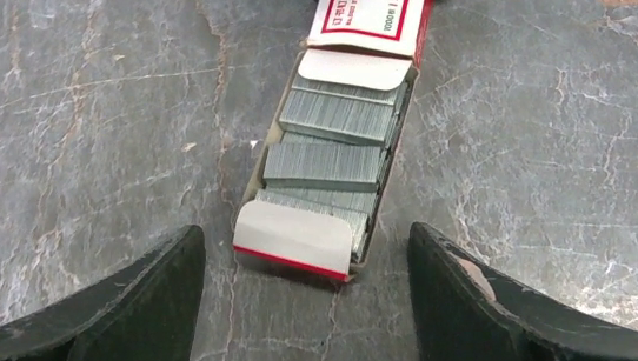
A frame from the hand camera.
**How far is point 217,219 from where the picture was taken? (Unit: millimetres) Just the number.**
169

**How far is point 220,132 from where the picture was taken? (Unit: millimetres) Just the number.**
183

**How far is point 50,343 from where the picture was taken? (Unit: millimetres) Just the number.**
67

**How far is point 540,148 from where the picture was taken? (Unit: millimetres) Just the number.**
158

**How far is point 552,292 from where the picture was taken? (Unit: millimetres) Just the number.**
141

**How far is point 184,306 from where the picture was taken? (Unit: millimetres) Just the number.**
121

